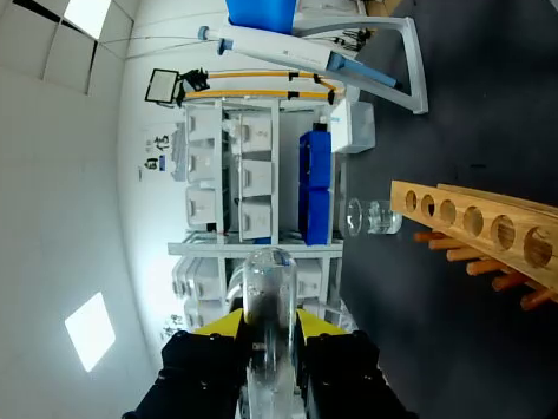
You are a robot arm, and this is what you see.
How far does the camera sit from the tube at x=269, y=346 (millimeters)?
116 millimeters
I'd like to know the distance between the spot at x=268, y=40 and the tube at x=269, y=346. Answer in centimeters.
26.4 centimeters
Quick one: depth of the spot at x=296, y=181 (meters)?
2.383 meters
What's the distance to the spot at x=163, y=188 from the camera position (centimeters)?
233.1 centimeters
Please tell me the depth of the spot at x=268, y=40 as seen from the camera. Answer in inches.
8.4 inches
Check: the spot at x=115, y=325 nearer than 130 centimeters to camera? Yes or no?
no
